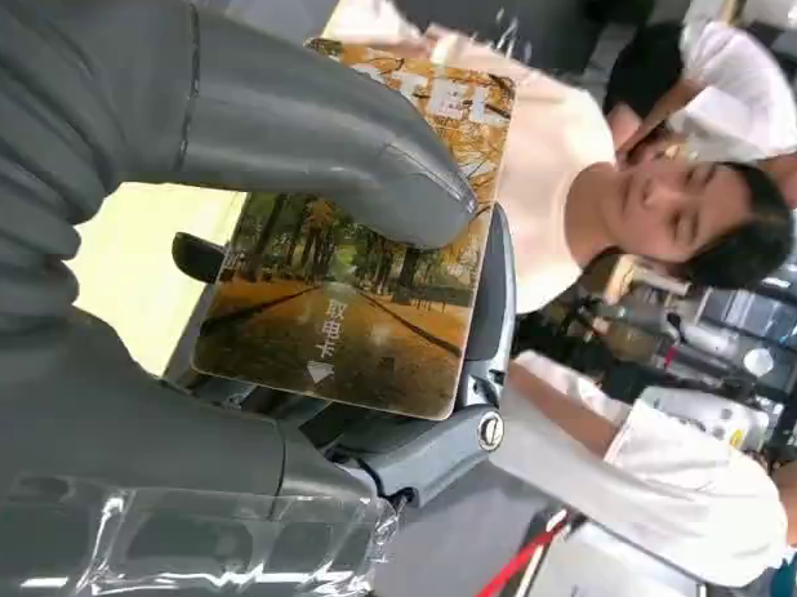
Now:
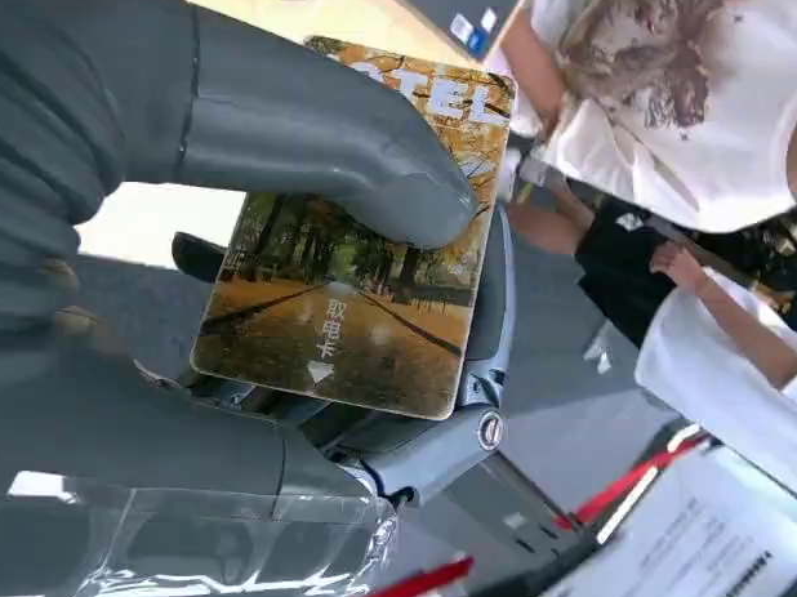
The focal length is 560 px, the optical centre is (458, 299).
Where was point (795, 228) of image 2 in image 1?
[594, 321]
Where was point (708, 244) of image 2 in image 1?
[525, 342]
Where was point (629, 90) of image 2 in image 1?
hidden
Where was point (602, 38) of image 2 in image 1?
hidden
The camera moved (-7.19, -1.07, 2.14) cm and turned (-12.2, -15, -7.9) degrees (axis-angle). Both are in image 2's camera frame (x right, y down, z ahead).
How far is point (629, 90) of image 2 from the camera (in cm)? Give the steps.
In image 1: hidden, so can't triangulate
Depth by eye ≈ 86.6 cm
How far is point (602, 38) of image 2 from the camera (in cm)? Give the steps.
In image 1: hidden, so can't triangulate
Depth by eye ≈ 86.6 cm
